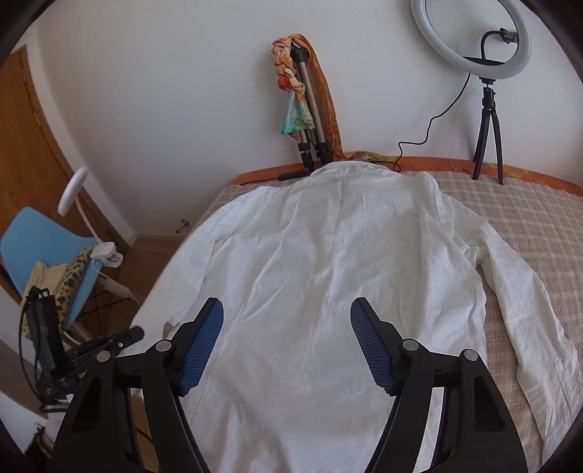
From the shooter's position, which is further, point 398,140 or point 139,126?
point 139,126

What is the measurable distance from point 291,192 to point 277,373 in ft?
1.133

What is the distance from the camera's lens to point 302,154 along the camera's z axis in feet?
1.643

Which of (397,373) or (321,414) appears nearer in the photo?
(397,373)

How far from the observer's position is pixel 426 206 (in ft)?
0.995

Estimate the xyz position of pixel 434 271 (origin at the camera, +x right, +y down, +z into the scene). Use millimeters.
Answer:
(174, 37, 222)

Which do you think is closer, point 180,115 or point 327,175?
point 327,175

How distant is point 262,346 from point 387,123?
1.631ft

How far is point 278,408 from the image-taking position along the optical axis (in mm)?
185

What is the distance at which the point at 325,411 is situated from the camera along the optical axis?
0.173 m

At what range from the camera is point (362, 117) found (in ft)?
1.409

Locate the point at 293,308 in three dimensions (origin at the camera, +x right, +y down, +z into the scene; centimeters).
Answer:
(0.8, 8.5, 27.4)

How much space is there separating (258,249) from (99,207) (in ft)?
4.685

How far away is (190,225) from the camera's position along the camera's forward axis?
3.323ft

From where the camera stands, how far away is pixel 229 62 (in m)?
0.401

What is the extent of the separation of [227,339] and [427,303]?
0.816ft

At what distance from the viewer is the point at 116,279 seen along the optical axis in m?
1.119

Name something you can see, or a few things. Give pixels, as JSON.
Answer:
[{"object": "ring light", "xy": [470, 36]}]
